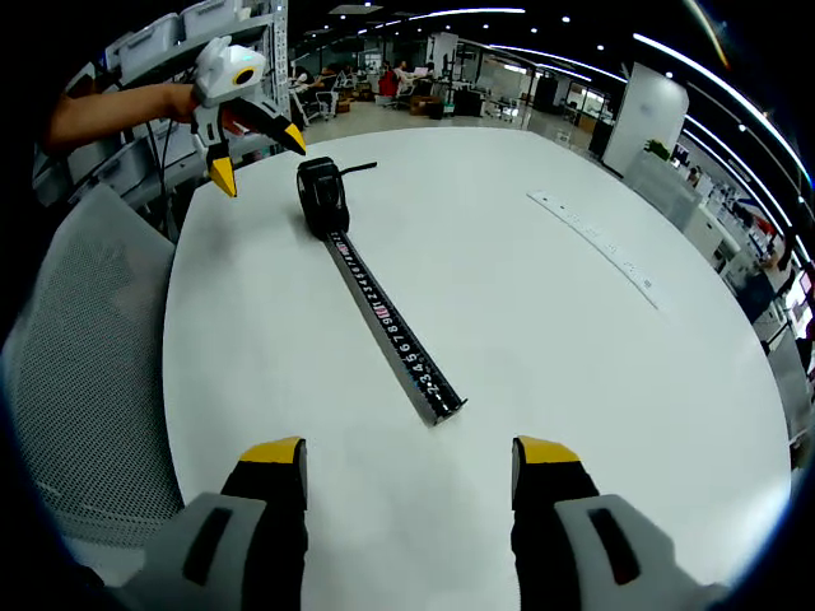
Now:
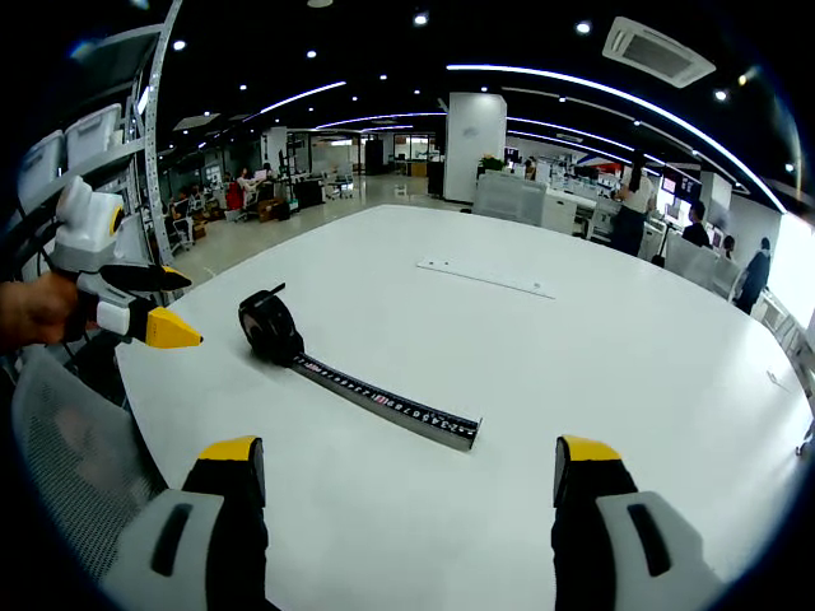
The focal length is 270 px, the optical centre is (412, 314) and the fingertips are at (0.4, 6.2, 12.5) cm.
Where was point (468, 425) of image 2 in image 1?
[449, 397]
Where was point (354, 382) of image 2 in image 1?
[369, 280]
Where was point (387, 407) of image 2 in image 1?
[380, 325]
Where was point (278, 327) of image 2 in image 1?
[323, 195]
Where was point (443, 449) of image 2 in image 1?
[411, 410]
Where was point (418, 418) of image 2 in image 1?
[403, 354]
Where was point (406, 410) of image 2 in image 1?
[397, 338]
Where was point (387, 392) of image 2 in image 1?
[393, 306]
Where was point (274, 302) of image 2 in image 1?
[327, 168]
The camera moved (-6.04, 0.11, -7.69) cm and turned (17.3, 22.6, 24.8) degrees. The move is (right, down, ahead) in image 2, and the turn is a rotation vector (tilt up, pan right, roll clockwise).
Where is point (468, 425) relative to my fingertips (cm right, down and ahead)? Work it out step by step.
Same point in image 1: (449, 397)
Lens distortion: small
With the camera's turn undone = (449, 397) rotated by (-17.3, -22.6, -24.8) degrees = (397, 493)
Parallax in x = 397 − 468 = -71 px
Pixels from centre = 397 − 412 = -15 px
Depth = (focal length × move right − pixels from centre × move ahead) / parallax = (270 × (-6.04) − (-15) × (-7.69)) / (-71) = (-1630.8 − 115.35) / (-71) = -1746.15 / (-71) = 24.6 cm
Right of the camera ≈ 5.4 cm
Down from the camera ≈ 10.9 cm
From the fingertips = (right, down, depth) − fingertips = (5.4, 10.9, 24.6) − (0.4, 6.2, 12.5) = (5.0, 4.7, 12.1) cm
Between the fingers? no
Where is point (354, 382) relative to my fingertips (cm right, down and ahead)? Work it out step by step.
Same point in image 1: (369, 280)
Lens distortion: small
With the camera's turn undone = (369, 280) rotated by (-17.3, -22.6, -24.8) degrees = (253, 414)
Parallax in x = 253 − 354 = -101 px
Pixels from centre = 253 − 412 = -159 px
Depth = (focal length × move right − pixels from centre × move ahead) / parallax = (270 × (-6.04) − (-159) × (-7.69)) / (-101) = (-1630.8 − 1222.71) / (-101) = -2853.51 / (-101) = 28.3 cm
Right of the camera ≈ -6.3 cm
Down from the camera ≈ 7.4 cm
From the fingertips = (right, down, depth) − fingertips = (-6.3, 7.4, 28.3) − (0.4, 6.2, 12.5) = (-6.7, 1.2, 15.8) cm
Between the fingers? no
